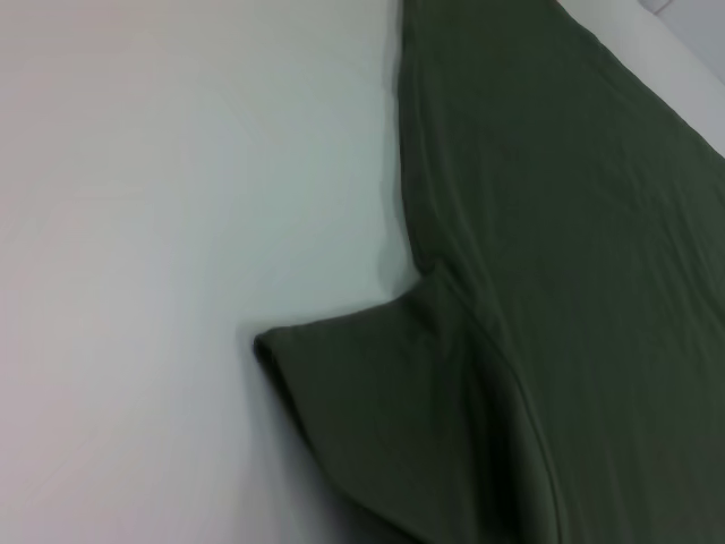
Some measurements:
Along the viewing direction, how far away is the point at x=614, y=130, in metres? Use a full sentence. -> From the lens, the point at x=614, y=130 is about 0.548 metres away.
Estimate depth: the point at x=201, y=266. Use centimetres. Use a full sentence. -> The point at x=201, y=266 appears at a camera distance of 21.6 centimetres.
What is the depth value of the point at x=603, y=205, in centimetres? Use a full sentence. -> Along the camera's viewing axis, the point at x=603, y=205 is 45.5 centimetres out.
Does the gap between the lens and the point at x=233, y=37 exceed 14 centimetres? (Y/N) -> Y
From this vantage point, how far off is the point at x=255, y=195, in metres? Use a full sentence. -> The camera is separated from the point at x=255, y=195 by 0.248 metres.
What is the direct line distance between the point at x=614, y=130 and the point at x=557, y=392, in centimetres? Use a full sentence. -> The point at x=614, y=130 and the point at x=557, y=392 sit about 32.1 centimetres from each other.
